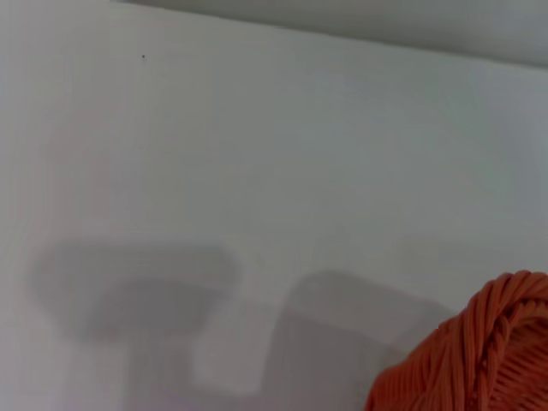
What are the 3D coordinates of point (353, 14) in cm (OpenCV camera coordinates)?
(6.9, -15.7, 42.8)

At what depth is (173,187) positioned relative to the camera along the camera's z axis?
307 mm

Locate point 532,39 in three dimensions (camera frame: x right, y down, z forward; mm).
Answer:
(228, -145, 455)

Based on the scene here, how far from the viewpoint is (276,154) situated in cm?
34.2

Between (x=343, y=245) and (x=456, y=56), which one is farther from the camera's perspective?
(x=456, y=56)

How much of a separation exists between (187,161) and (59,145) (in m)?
0.072

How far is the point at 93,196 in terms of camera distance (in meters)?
0.289

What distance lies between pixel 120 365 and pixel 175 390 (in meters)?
0.029

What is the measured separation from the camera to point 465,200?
0.374m

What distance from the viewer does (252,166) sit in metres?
0.331

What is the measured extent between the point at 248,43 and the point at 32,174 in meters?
0.181

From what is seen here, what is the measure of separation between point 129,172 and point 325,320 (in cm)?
14.1

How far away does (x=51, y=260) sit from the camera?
266 mm

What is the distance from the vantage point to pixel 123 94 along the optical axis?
32.7cm

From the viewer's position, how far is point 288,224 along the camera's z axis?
319 mm

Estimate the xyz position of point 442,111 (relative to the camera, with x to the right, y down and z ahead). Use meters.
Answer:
(0.136, -0.075, 0.410)

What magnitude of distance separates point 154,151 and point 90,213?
56 millimetres

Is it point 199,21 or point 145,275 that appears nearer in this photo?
point 145,275

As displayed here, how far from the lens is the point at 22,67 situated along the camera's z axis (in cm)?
31.4

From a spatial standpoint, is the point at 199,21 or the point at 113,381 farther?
the point at 199,21

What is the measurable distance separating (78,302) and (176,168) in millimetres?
97
